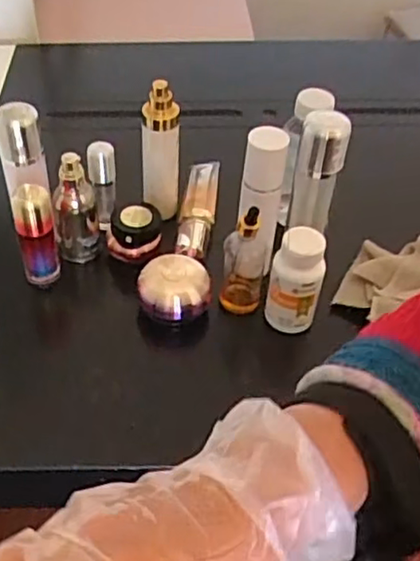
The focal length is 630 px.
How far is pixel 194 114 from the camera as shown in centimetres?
95.4

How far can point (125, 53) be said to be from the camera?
1115mm

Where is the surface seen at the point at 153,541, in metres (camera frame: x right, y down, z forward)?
(-0.020, 0.091, 0.230)

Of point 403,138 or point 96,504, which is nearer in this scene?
point 96,504

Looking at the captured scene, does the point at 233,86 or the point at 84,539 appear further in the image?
the point at 233,86

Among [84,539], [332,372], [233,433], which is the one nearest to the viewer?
[84,539]

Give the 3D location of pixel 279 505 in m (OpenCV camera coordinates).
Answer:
(0.025, 0.083, 0.247)

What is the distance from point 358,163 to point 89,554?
3.069ft

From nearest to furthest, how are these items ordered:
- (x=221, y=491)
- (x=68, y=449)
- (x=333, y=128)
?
(x=221, y=491), (x=333, y=128), (x=68, y=449)

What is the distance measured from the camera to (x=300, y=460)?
258 mm

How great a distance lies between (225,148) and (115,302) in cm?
31.3

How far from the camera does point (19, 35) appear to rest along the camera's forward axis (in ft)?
3.681

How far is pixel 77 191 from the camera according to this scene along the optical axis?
2.168 feet

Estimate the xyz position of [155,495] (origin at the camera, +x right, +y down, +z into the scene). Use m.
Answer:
(-0.022, 0.083, 0.254)

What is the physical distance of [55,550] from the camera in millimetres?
234

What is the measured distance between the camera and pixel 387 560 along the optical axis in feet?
0.944

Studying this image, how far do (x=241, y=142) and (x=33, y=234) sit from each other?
0.429 meters

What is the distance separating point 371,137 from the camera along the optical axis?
102.4 centimetres

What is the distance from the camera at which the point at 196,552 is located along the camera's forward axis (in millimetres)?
231

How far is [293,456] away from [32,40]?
1.078 metres

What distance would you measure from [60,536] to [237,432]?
0.084 metres

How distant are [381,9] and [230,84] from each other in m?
1.398

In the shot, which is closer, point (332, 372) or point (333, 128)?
point (332, 372)
